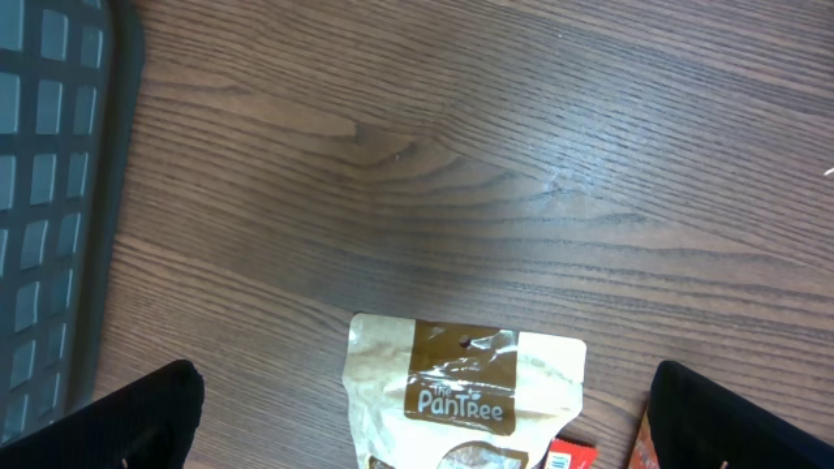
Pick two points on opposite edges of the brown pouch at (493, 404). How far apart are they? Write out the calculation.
Actual size ≈ 15.3 cm
Edge pixels: (345, 389), (576, 413)
Size in the image = sqrt((576 - 345)^2 + (413 - 389)^2) = 232 px
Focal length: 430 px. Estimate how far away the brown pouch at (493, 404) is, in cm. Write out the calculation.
Depth = focal length * actual size / size in the image = 430 * 15.3 / 232 = 28.4 cm
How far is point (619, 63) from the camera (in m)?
0.247
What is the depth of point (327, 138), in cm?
27.1
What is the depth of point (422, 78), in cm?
25.9
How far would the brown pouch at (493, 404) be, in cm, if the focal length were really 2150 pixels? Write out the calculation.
Depth = focal length * actual size / size in the image = 2150 * 15.3 / 232 = 141.8 cm
